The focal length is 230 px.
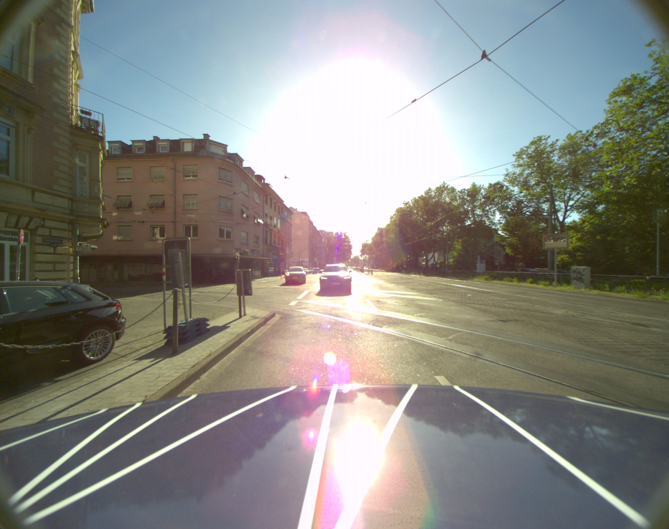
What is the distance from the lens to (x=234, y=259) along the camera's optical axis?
2609 cm

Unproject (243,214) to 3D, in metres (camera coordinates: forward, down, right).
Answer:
(28.58, -6.41, -11.31)

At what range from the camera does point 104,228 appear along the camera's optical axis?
39.7 feet

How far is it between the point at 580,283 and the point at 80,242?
84.5ft

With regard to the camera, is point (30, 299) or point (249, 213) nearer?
point (30, 299)

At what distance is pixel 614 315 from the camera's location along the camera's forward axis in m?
7.73

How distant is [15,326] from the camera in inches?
120

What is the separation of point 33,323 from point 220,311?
18.5 feet

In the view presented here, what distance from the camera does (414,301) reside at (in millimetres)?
10831

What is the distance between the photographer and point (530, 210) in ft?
102

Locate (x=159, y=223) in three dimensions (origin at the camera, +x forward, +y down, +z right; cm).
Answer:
(2430, -455, -1828)

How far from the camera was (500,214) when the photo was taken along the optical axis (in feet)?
116

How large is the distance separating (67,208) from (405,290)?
692 inches

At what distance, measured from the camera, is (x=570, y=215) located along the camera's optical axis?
93.0 ft

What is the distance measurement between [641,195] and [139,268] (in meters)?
43.9

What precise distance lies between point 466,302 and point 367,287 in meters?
8.82

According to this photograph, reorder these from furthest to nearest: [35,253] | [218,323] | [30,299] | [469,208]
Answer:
[469,208], [35,253], [218,323], [30,299]

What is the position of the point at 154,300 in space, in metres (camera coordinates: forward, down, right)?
(12.64, 1.77, -9.74)

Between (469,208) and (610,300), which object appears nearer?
(610,300)

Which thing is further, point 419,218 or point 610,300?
point 419,218

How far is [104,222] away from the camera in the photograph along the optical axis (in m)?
11.1

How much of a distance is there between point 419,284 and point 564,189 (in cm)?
2114

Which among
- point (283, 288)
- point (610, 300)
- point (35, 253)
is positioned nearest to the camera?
point (35, 253)
